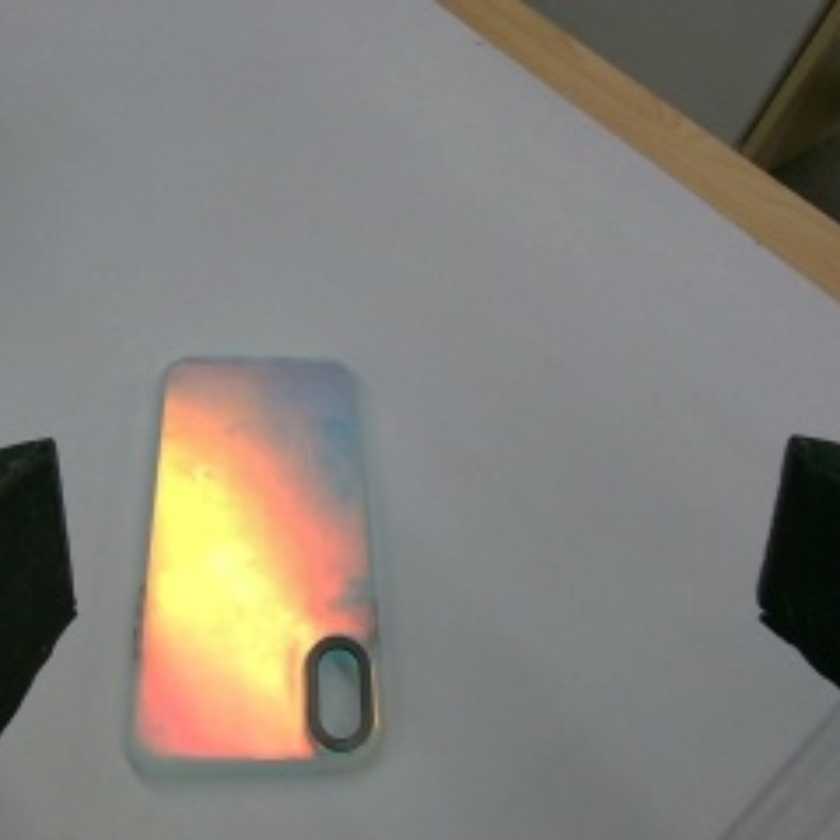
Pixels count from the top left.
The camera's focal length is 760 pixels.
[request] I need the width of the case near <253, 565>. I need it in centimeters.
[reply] 7.1 cm
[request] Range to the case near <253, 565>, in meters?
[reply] 0.243 m
